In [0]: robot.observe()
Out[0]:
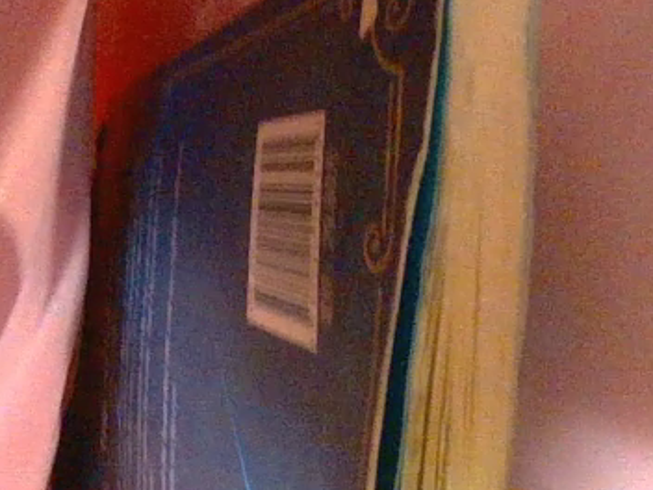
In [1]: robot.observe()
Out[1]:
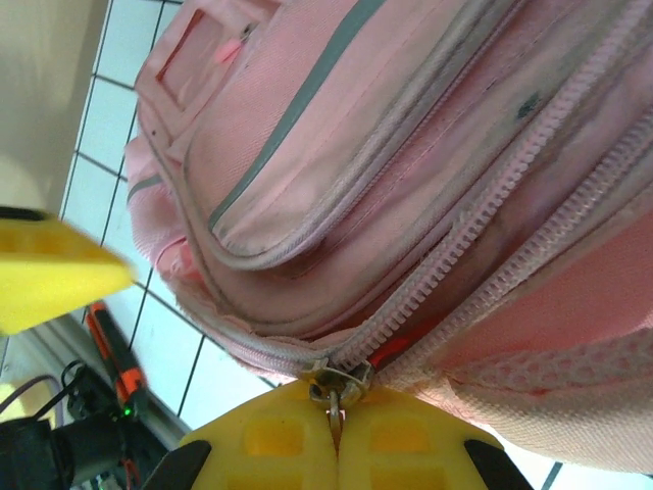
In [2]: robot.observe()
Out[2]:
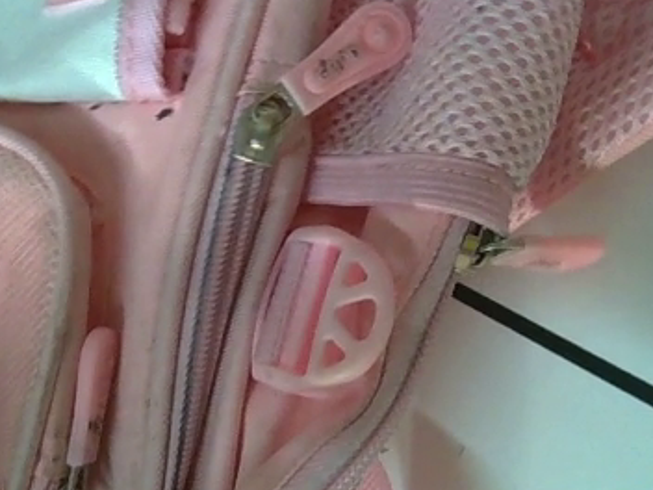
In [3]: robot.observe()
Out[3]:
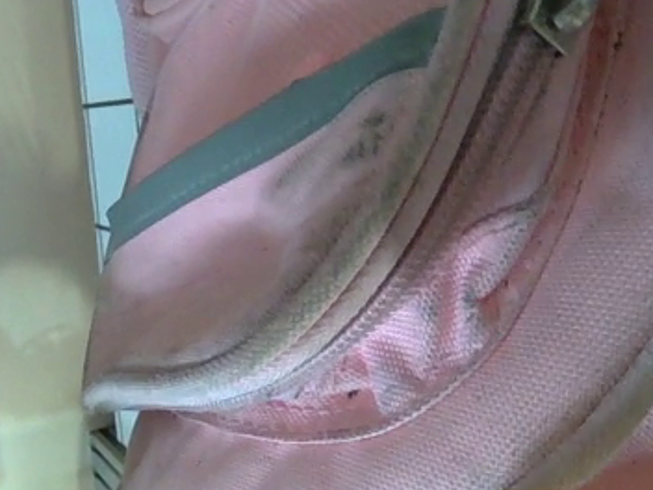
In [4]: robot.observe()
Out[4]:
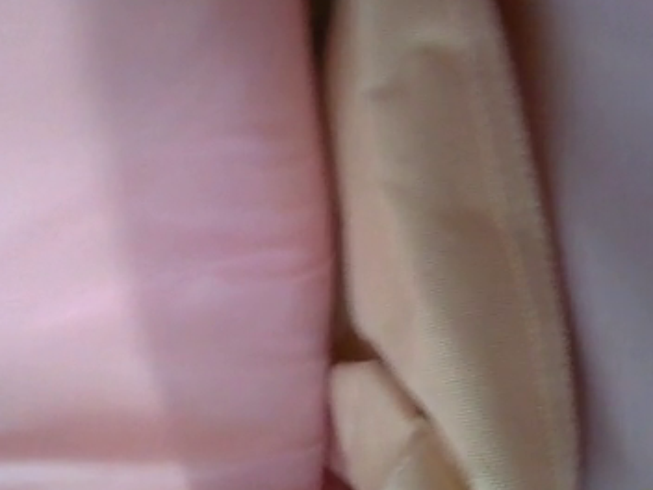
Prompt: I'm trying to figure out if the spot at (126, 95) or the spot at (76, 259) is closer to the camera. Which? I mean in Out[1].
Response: Should be the spot at (76, 259).

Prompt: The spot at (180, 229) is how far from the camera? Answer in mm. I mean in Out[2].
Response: 146 mm, roughly.

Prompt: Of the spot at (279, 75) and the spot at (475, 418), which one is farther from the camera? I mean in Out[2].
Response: The spot at (475, 418) is the more distant one.

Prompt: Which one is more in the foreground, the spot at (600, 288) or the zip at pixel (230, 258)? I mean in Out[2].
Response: the zip at pixel (230, 258)

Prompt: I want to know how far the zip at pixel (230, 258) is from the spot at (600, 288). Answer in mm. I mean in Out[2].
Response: Around 82 mm, point to point.

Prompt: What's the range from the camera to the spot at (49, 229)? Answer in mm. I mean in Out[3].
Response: The camera is 654 mm from the spot at (49, 229).

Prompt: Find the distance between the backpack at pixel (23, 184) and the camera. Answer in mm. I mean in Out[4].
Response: Roughly 168 mm.

